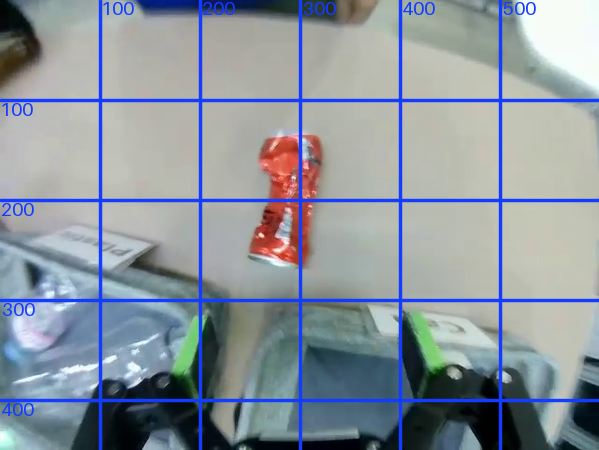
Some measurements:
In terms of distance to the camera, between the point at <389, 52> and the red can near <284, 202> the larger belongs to the point at <389, 52>.
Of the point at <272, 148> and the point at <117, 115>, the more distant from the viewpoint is the point at <117, 115>.
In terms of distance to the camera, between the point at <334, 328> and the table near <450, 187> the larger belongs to the table near <450, 187>.
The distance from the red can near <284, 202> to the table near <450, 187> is 17.7 centimetres.
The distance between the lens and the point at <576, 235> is 32.2 centimetres.
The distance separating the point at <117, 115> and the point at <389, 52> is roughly 33.2 centimetres.
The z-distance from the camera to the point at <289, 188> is 29.6 centimetres.
